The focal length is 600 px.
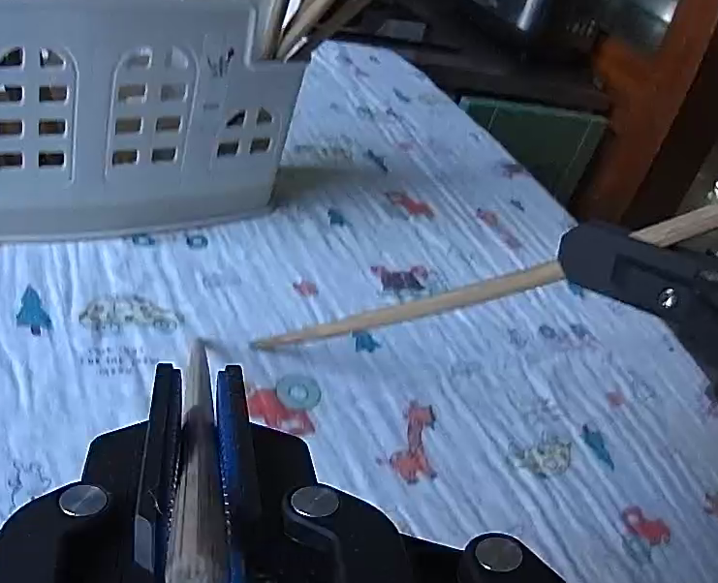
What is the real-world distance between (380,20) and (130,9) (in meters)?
0.748

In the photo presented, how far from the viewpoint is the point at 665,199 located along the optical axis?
1190mm

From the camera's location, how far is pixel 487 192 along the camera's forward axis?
51.7 cm

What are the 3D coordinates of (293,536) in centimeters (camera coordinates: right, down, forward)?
(-0.7, 3.2, 7.4)

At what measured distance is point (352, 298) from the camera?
1.155ft

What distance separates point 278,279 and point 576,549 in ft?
0.738

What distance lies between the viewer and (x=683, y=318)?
14.4 cm

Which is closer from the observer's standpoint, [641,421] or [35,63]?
[35,63]

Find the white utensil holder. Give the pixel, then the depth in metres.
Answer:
[132,102], 0.271 metres

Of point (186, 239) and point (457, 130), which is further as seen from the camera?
point (457, 130)

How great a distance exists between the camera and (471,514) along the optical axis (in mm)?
270

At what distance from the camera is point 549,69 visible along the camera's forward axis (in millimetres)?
1035

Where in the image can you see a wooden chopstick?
(197,479)

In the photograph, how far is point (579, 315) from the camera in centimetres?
42.4

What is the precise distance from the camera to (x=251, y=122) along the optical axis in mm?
327

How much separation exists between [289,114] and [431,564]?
30.8cm

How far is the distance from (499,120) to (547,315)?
588 mm

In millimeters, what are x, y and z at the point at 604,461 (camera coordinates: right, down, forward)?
(149, 100, 324)

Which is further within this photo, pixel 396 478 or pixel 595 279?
pixel 396 478
